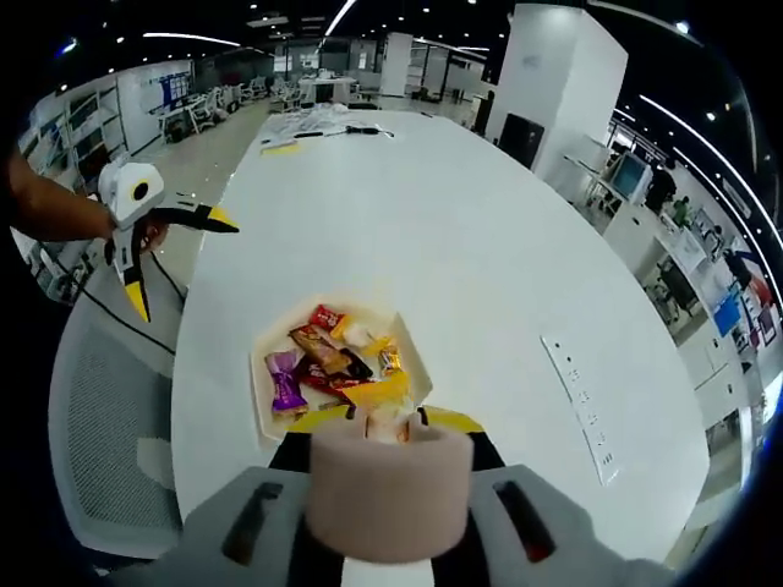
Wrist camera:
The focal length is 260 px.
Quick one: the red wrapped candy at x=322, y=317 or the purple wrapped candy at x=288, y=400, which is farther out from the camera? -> Looking at the purple wrapped candy at x=288, y=400 and the red wrapped candy at x=322, y=317, the one further back is the red wrapped candy.
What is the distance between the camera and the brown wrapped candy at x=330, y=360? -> From where the picture was taken, the brown wrapped candy at x=330, y=360 is about 11.4 inches away.
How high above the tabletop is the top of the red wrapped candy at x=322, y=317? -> The top of the red wrapped candy at x=322, y=317 is 0.8 inches above the tabletop.
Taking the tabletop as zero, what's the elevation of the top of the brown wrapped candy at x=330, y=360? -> Measured up from the tabletop, the highest point of the brown wrapped candy at x=330, y=360 is at 1.1 inches.
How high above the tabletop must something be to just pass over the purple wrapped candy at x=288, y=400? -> Measured up from the tabletop, the highest point of the purple wrapped candy at x=288, y=400 is at 1.0 inches.
